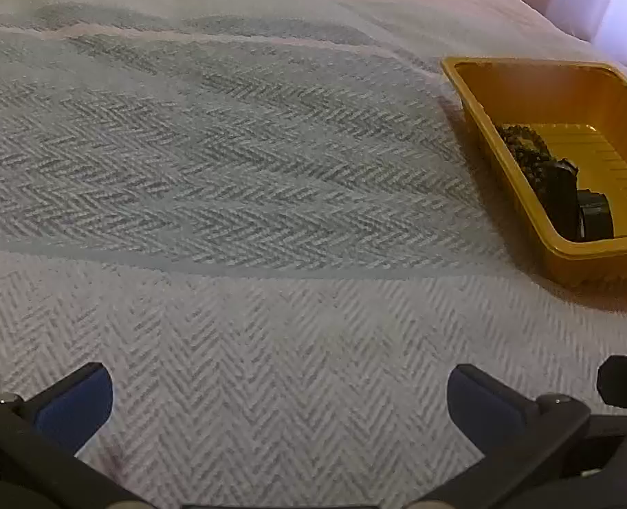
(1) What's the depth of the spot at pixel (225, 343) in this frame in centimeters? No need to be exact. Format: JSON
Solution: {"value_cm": 21}
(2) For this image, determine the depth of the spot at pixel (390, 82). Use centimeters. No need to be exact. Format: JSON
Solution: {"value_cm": 44}
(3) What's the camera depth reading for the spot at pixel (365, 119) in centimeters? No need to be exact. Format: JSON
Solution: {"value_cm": 39}
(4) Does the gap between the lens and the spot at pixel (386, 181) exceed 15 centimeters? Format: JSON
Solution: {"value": true}
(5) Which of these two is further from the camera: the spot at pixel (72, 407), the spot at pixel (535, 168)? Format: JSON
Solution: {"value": "spot at pixel (535, 168)"}
